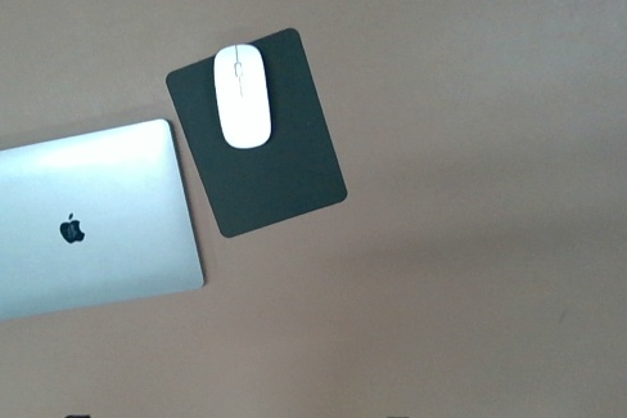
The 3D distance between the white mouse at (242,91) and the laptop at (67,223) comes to 272 millimetres.
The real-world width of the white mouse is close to 55 millimetres.
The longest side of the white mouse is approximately 113 millimetres.
